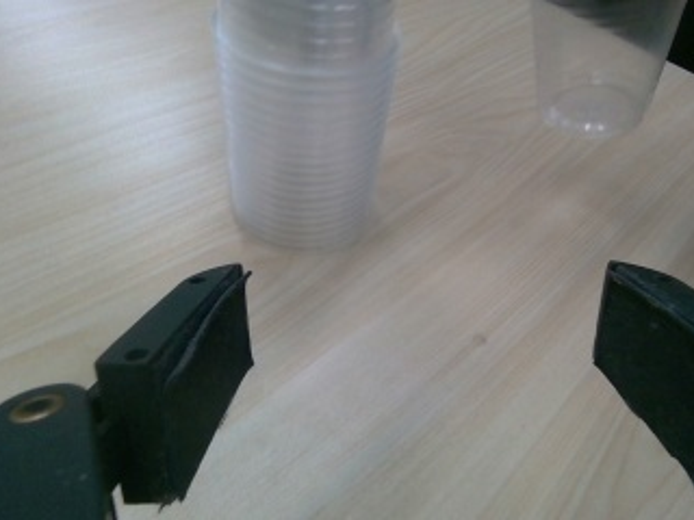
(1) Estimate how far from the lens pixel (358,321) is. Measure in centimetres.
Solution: Its depth is about 20.4 centimetres.
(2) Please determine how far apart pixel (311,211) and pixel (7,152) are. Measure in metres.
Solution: Approximately 0.164 metres.
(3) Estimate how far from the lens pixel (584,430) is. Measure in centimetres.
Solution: I'd estimate 18.2 centimetres.
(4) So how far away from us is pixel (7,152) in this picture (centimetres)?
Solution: It's about 24.6 centimetres away.
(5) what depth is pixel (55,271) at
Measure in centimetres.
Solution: I'd estimate 20.3 centimetres.
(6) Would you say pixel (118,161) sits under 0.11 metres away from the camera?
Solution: no
